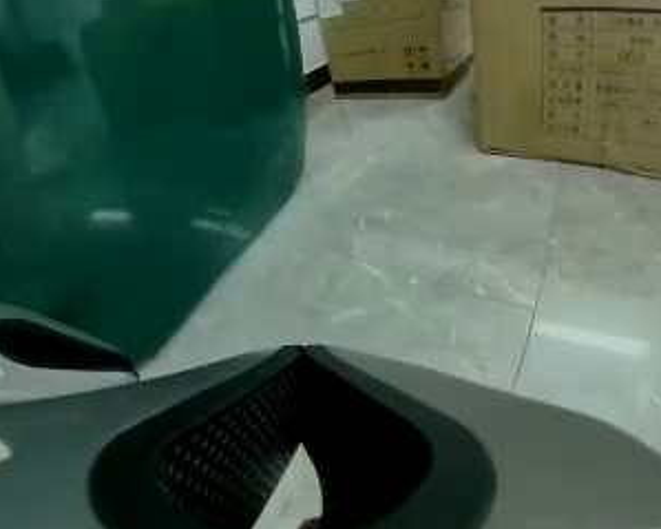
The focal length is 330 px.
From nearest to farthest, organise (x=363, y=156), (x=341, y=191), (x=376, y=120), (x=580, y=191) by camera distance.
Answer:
(x=580, y=191), (x=341, y=191), (x=363, y=156), (x=376, y=120)

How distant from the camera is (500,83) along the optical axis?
536 mm

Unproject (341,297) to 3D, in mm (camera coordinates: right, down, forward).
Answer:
(16, 48, 493)

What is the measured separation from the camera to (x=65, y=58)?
0.219 metres

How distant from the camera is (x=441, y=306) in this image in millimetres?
443

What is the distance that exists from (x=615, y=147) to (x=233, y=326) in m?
0.728

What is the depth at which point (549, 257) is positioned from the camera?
44.6cm

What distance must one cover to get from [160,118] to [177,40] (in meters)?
0.102

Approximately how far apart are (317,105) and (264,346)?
3.341ft

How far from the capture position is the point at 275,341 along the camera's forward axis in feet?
1.509

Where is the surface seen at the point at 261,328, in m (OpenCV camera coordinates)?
(-0.097, 0.094, 0.482)

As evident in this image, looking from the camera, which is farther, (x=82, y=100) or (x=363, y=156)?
(x=363, y=156)

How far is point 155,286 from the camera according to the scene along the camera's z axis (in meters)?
0.435

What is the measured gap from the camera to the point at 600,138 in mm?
495

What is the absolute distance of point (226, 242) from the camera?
1.800 feet

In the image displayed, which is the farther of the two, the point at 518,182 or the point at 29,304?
the point at 518,182

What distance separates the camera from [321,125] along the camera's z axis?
1.011m

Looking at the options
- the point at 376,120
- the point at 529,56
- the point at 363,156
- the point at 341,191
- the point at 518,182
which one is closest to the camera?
the point at 529,56

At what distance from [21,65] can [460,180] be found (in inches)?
26.98

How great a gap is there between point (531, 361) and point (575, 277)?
146 mm

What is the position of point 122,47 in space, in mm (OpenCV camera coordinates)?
(-223, -222, 267)

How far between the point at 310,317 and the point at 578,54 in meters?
0.608

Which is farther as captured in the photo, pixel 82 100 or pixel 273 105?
pixel 273 105
